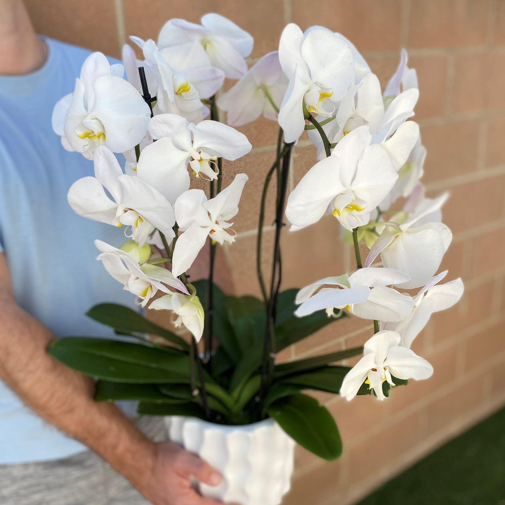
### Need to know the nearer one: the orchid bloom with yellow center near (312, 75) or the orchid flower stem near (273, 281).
the orchid bloom with yellow center

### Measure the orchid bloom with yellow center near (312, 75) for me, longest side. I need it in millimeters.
roughly 94 millimetres

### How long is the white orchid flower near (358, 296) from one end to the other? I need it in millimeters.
roughly 88 millimetres

